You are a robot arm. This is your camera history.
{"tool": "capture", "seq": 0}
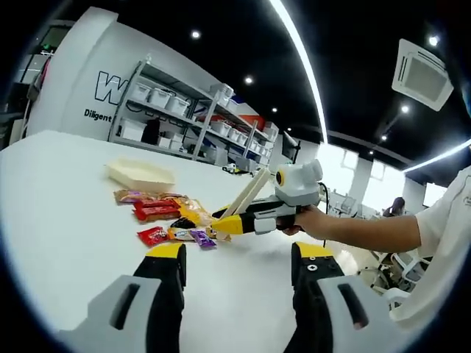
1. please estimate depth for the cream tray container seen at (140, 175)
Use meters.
Its depth is about 0.40 m.
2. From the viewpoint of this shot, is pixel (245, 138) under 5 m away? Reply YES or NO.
YES.
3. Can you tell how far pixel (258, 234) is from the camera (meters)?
It's about 0.24 m away.
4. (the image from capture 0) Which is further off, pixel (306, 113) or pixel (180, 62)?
Pixel (306, 113), I'd say.
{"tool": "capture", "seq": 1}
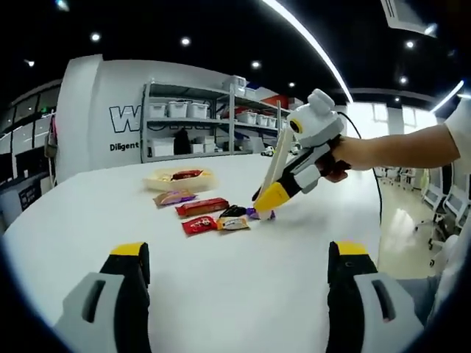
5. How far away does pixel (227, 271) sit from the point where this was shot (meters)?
Depth: 0.12 m.
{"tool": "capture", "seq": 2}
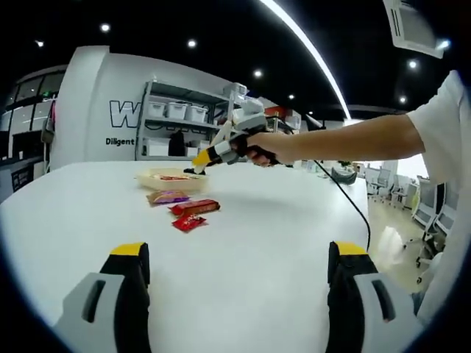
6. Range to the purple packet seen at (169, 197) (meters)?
The camera is 0.27 m from the purple packet seen at (169, 197).
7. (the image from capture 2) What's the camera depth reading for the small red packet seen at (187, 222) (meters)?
Roughly 0.20 m.
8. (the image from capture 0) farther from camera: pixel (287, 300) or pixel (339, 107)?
Pixel (339, 107), by depth.
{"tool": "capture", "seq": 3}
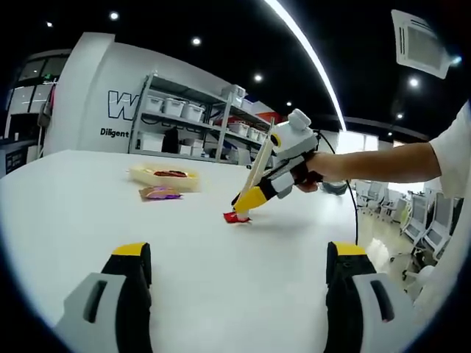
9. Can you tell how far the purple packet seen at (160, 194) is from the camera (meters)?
It's about 0.27 m away.
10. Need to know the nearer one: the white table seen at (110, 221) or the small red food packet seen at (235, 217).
The white table, by the look of it.
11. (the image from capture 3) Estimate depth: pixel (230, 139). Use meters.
It's about 3.36 m away.
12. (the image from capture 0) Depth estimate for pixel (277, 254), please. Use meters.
I'd estimate 0.26 m.
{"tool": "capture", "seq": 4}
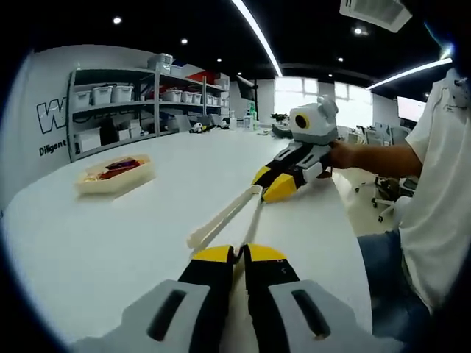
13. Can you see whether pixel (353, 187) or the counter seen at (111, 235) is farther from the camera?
I think pixel (353, 187).
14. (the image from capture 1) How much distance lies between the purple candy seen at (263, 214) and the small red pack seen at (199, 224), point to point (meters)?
Somewhere around 0.09 m.
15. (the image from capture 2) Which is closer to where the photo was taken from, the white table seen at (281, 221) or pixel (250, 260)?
I'd say pixel (250, 260).
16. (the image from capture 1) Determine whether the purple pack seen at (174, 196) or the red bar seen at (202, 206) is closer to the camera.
The nearer one is the red bar.
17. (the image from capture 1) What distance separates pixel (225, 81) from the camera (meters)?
About 2.78 m.
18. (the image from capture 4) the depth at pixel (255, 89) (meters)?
Estimated at 2.09 m.
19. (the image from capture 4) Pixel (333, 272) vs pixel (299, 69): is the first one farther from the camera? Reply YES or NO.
NO.
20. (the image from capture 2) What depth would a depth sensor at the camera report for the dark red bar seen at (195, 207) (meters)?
About 0.24 m.
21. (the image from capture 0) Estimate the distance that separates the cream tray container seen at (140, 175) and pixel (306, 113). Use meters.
Roughly 4.76 m.
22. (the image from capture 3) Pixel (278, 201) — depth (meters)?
Close to 0.44 m.
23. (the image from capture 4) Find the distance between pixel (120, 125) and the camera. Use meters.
I'd say 1.96 m.
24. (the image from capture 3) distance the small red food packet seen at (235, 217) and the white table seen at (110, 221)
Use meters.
0.20 m
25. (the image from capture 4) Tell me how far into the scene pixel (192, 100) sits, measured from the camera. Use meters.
It's about 2.97 m away.
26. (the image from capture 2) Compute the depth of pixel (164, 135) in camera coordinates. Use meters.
The camera is 2.49 m from pixel (164, 135).
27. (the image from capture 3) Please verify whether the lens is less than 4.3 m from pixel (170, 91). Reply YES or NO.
YES.
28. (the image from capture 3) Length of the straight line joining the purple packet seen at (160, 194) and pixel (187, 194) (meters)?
About 0.09 m, straight-line.
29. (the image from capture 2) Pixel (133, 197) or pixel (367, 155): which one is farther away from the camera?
Pixel (133, 197), by depth.
